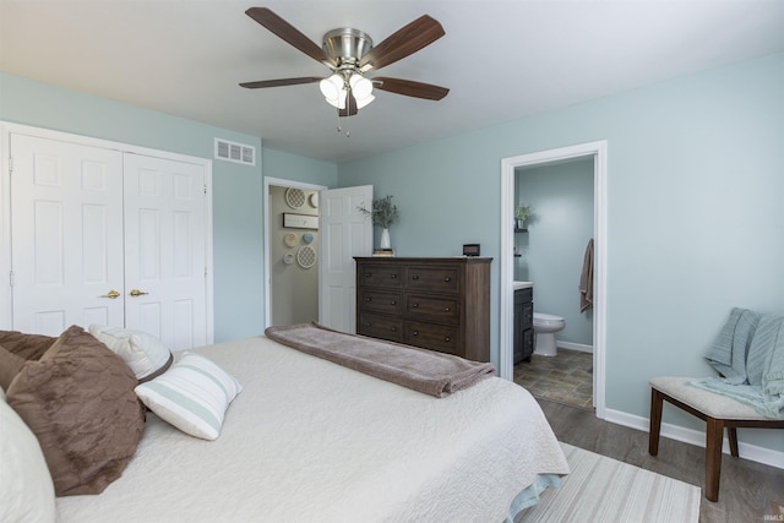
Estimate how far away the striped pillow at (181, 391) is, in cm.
124.0
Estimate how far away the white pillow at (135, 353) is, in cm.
144.1
